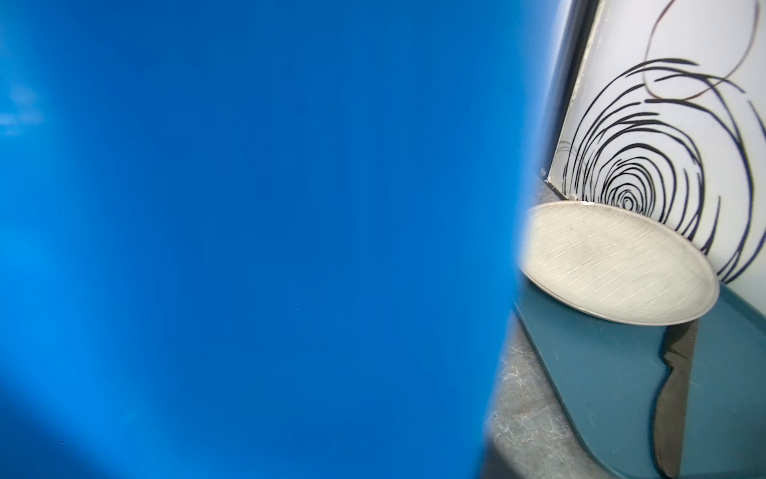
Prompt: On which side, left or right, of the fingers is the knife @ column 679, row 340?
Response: right

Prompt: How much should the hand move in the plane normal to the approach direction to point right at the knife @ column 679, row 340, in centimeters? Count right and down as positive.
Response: [29.8, 11.3]

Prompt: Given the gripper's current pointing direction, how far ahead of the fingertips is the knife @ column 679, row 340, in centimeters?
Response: 13.3

